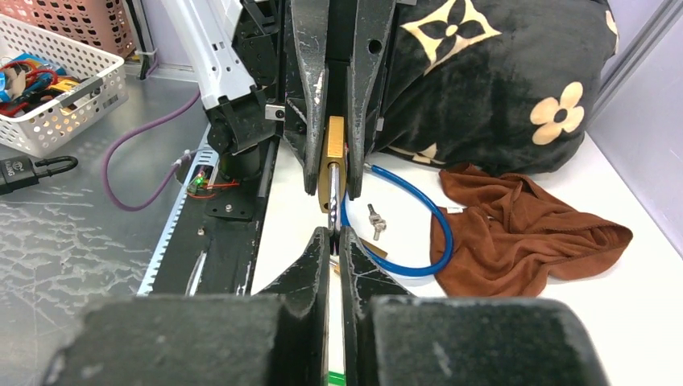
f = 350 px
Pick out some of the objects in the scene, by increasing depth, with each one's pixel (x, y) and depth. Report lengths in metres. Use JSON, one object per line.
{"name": "blue cable lock", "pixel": [445, 258], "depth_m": 0.497}
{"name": "white plastic basket", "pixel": [40, 132], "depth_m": 0.512}
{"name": "silver key", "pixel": [379, 224], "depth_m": 0.538}
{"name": "brown cloth", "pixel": [511, 235], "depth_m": 0.547}
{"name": "black floral pillow", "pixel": [499, 87], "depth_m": 0.551}

